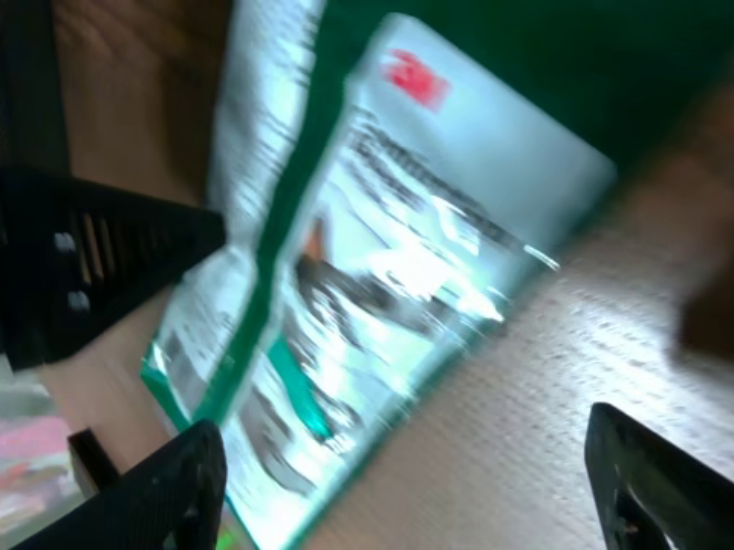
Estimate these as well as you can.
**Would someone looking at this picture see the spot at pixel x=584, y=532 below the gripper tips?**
yes

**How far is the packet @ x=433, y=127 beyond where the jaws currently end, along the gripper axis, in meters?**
0.067 m

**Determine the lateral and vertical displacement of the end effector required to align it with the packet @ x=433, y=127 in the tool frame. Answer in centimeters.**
1.1 cm to the right and 5.1 cm up

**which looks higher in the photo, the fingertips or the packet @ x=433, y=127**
the packet @ x=433, y=127

